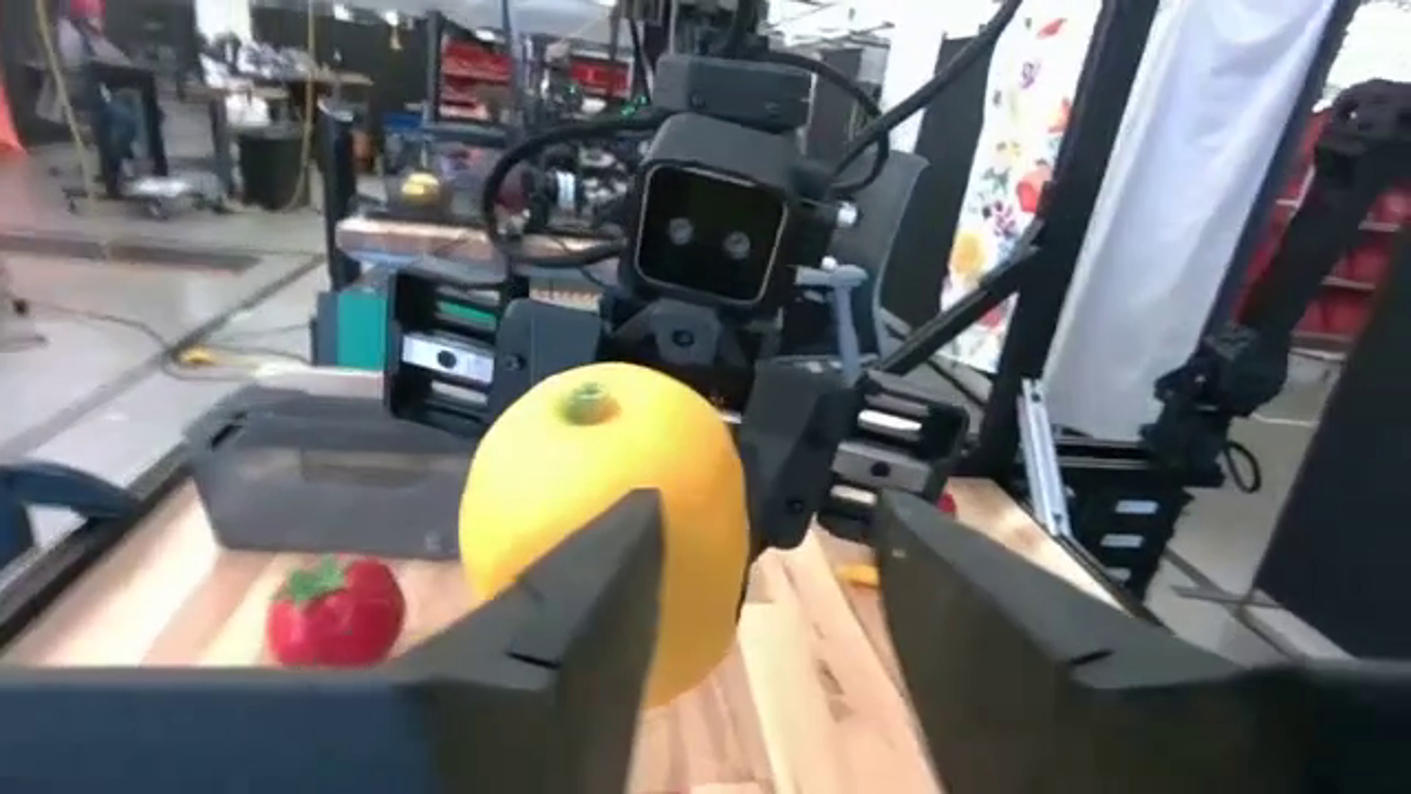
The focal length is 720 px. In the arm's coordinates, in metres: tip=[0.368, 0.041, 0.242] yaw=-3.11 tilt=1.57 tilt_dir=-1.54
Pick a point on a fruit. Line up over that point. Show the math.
Fruit: at (578, 468)
Where the gripper would land: below the image
Gap right in the image ≈ -0.032 m
Gap up in the image ≈ 0.011 m
Image right, in the arm's axes = (cos(yaw), sin(yaw)) = (cos(-3.11), sin(-3.11)) = (-1.000, -0.032)
Image up, in the arm's axes = (-sin(yaw), cos(yaw)) = (0.032, -1.000)
Move = gap right × image right + gap up × image up = -0.032 × (-1.000, -0.032) + 0.011 × (0.032, -1.000) = (0.032, -0.010) m
Target = tip + move = (0.368, 0.041) + (0.032, -0.010) = (0.400, 0.031) m
Distance to move = √(0.032² + (-0.010)²) = 0.034 m
Already lined up (within 0.02 m)? 0.034 ≥ 0.02, so no
